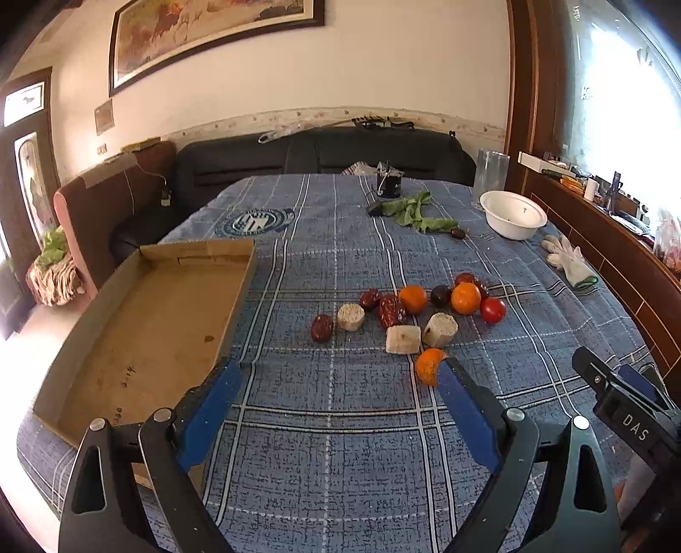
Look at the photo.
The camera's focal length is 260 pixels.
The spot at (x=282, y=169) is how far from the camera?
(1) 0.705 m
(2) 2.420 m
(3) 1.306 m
(3) 1.306 m
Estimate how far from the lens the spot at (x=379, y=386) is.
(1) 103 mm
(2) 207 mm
(2) 207 mm
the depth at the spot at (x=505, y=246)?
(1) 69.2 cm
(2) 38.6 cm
(2) 38.6 cm
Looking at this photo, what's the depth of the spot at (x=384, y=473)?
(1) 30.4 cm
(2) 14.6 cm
(2) 14.6 cm
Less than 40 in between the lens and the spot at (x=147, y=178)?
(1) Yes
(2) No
(2) No
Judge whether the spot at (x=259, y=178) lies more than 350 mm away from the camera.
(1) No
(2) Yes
(2) Yes
